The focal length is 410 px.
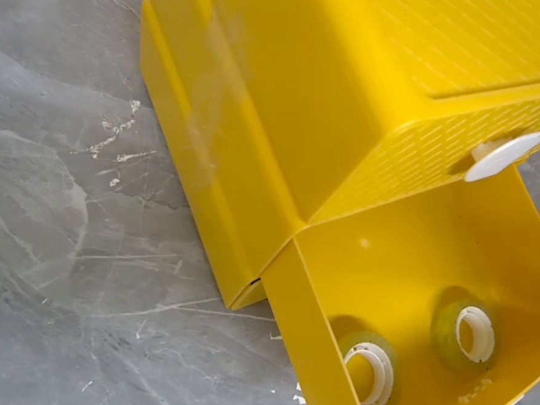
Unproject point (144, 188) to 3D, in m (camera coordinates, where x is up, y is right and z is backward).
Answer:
(0.008, -0.094, -0.330)

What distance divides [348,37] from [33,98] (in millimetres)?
281

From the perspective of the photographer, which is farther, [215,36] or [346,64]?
[215,36]

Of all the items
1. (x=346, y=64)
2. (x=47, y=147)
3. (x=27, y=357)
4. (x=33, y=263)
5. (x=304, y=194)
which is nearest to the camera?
(x=346, y=64)

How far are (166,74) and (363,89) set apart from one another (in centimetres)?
19.2

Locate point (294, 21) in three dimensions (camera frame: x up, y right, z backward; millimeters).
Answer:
(59, 10, -153)

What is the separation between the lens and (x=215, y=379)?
28.4 centimetres

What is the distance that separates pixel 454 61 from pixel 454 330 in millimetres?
176

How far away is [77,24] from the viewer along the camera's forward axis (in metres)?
0.374

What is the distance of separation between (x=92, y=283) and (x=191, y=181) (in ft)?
0.305

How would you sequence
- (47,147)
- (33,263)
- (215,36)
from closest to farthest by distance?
(215,36) → (33,263) → (47,147)

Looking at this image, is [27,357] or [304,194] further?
[27,357]

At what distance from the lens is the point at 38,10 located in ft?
1.205

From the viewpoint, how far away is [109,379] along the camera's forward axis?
0.873ft

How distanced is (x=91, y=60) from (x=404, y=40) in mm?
296

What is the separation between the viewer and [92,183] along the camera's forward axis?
0.319m

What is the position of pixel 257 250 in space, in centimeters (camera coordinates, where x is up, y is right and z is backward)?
(-2.5, -0.5, -22.2)

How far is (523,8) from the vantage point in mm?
182

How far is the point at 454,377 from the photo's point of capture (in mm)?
248

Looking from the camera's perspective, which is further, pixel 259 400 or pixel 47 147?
pixel 47 147

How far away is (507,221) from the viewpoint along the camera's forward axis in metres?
0.281

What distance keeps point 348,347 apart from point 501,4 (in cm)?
17.7

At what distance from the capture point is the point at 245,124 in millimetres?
199
